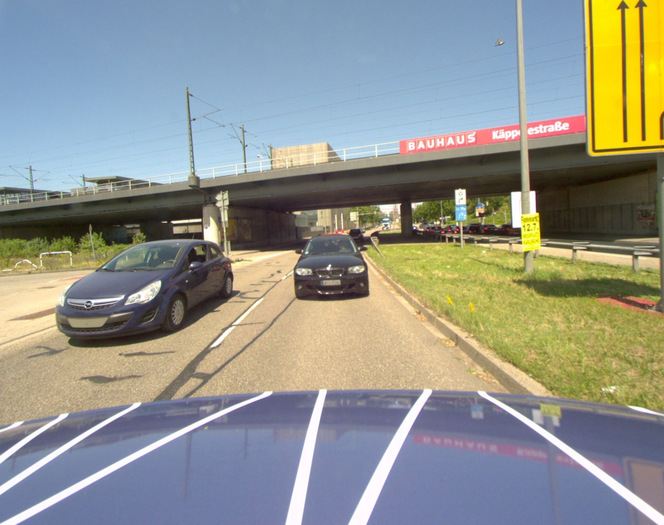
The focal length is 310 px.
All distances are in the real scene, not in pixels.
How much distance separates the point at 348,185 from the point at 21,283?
2086 cm

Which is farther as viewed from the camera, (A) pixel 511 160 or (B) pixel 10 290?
(A) pixel 511 160

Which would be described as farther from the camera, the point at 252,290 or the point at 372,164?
the point at 372,164

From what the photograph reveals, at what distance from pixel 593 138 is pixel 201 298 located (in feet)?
22.4

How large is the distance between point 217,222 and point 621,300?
29207 mm

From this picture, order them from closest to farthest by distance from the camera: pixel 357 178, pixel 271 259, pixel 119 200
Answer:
1. pixel 271 259
2. pixel 357 178
3. pixel 119 200

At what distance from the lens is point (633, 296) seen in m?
6.56

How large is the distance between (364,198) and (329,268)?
1134 inches

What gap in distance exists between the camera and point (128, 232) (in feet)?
228

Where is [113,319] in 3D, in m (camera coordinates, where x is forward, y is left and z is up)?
(4.22, 2.99, -0.76)

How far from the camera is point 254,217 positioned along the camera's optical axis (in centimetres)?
3790

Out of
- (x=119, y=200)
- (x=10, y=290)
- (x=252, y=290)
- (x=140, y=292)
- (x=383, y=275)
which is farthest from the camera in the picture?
(x=119, y=200)

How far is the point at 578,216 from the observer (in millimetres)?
30797

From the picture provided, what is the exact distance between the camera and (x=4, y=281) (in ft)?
51.5

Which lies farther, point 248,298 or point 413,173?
point 413,173

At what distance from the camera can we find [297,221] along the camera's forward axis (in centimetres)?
5926

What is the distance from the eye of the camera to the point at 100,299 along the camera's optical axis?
438 centimetres

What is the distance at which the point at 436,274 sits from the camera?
9.96 m

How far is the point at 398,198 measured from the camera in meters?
38.1

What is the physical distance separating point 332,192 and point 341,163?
11.7ft

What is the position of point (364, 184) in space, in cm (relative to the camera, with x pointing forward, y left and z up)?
(2505, -261, 645)

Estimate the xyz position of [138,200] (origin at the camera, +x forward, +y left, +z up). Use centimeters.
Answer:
(3288, 2131, 676)

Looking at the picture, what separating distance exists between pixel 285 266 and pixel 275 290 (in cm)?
622
